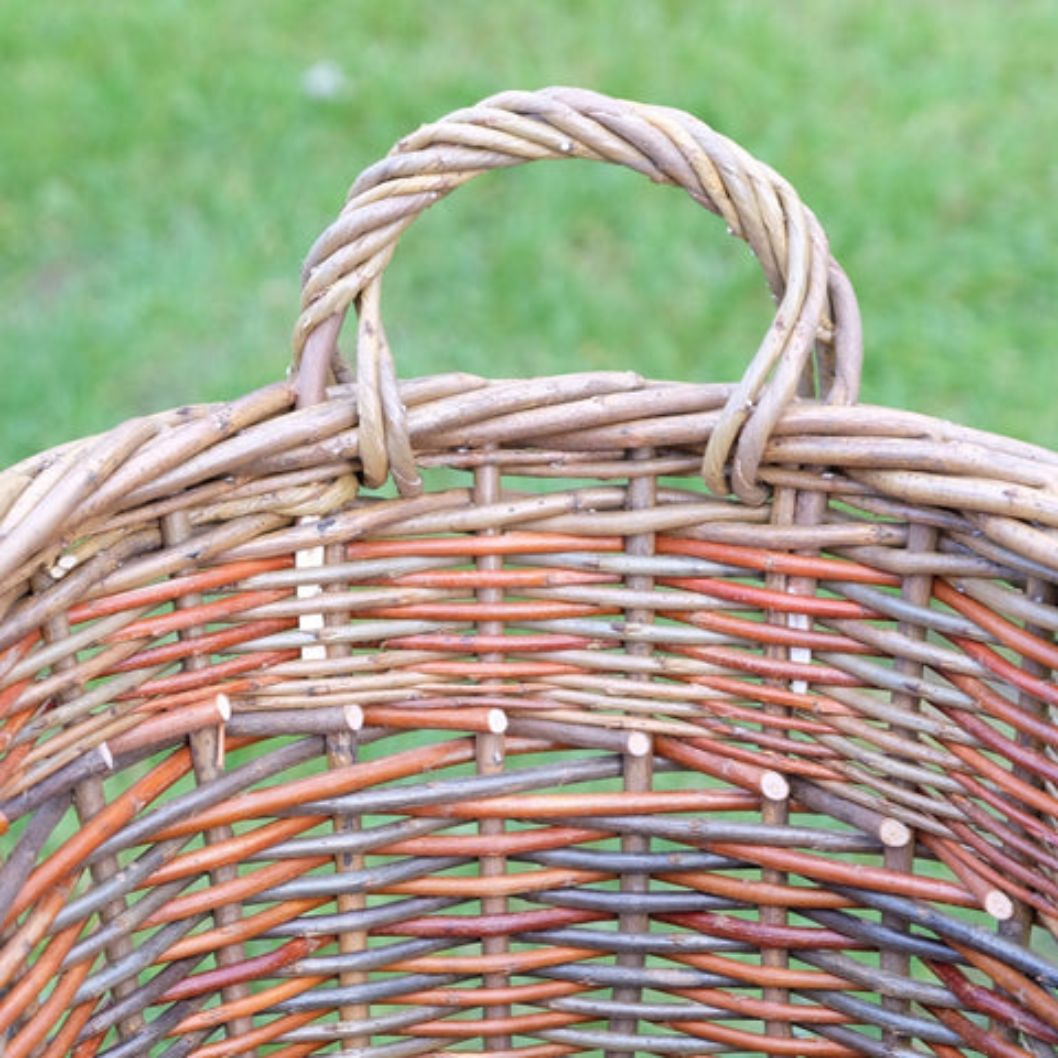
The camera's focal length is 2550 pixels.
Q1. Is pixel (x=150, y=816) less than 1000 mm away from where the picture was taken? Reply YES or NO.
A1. YES

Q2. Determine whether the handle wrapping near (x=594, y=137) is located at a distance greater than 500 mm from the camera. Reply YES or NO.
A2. YES

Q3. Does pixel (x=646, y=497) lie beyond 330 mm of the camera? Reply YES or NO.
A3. YES

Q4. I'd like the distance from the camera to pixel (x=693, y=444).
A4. about 768 mm

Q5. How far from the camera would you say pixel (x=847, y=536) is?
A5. about 773 mm

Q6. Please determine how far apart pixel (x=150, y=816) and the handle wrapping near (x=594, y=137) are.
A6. about 245 mm

